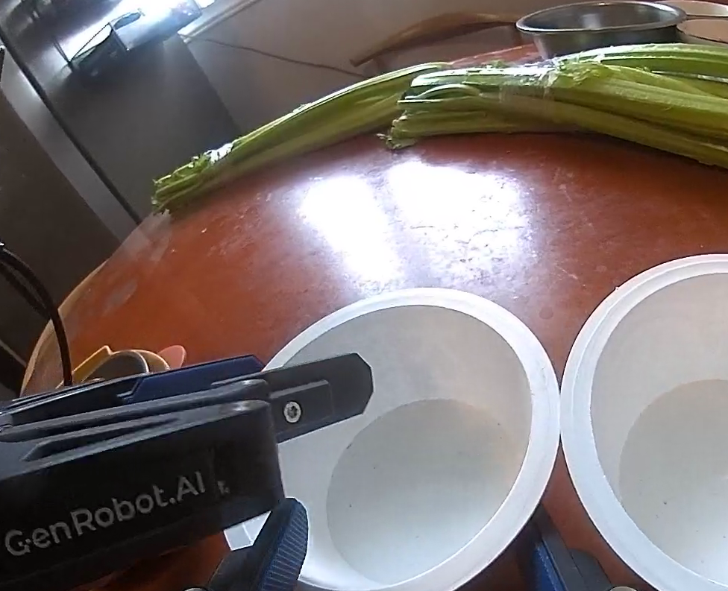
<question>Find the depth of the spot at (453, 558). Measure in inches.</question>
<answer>3.4 in.</answer>
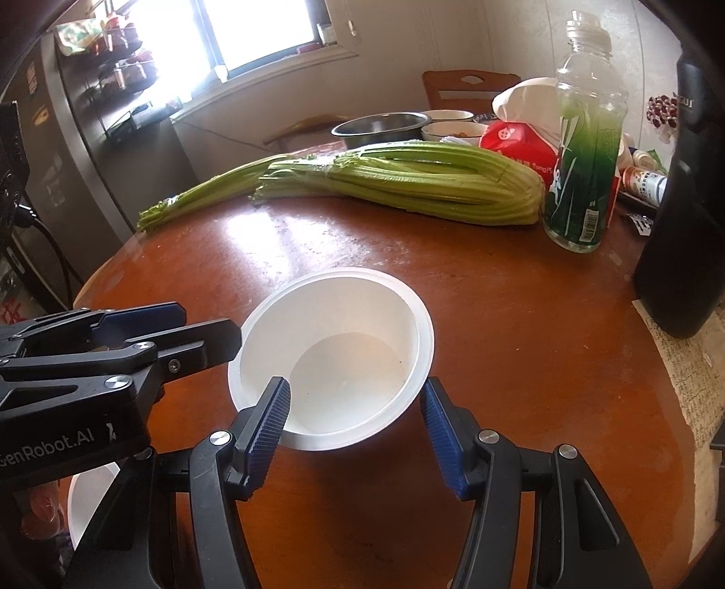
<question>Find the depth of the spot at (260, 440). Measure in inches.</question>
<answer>3.2 in.</answer>
